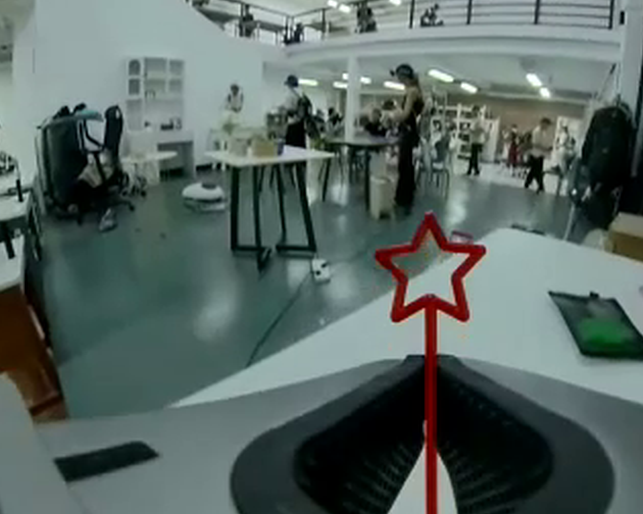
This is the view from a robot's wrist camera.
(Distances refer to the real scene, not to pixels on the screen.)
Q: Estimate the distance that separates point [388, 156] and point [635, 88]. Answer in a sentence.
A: The real-world distance between point [388, 156] and point [635, 88] is approximately 320 centimetres.
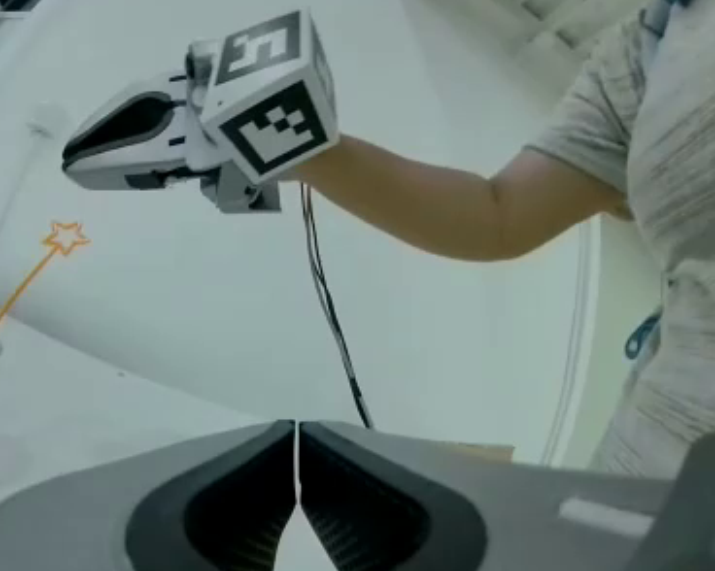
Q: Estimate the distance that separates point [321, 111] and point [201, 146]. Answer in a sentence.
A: The real-world distance between point [321, 111] and point [201, 146] is approximately 8 centimetres.
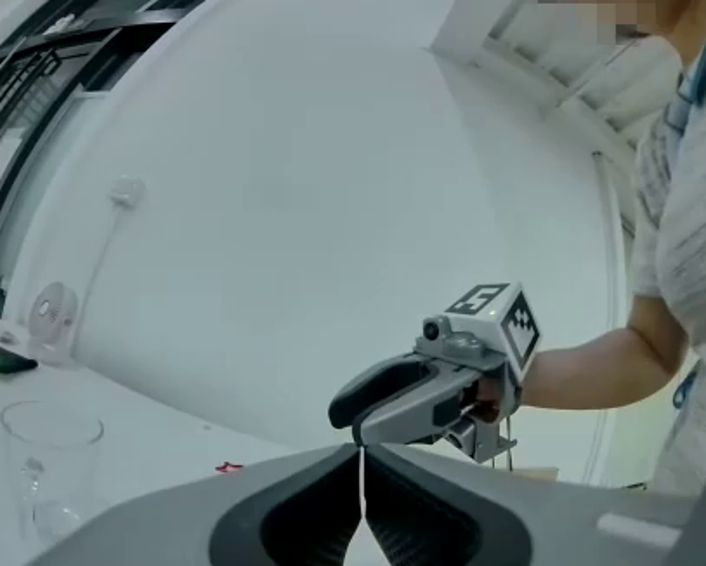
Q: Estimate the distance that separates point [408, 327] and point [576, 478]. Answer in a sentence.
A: The real-world distance between point [408, 327] and point [576, 478] is approximately 99 centimetres.
